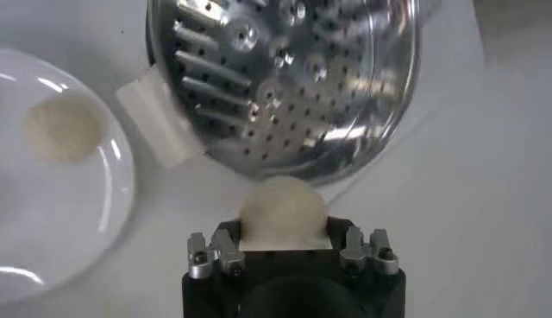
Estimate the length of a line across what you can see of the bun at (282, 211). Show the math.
Actual size ~ 5.4 cm
Edge pixels: (282, 177), (282, 243)
Size in the image = 243 - 177 = 66 px
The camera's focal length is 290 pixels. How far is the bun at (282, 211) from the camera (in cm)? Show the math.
Depth = focal length * actual size / size in the image = 290 * 5.4 / 66 = 23.7 cm
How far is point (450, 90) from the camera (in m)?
0.70
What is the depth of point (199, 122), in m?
0.32
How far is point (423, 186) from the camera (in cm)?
71.2
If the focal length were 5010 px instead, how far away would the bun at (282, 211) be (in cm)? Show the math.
Depth = focal length * actual size / size in the image = 5010 * 5.4 / 66 = 409.9 cm
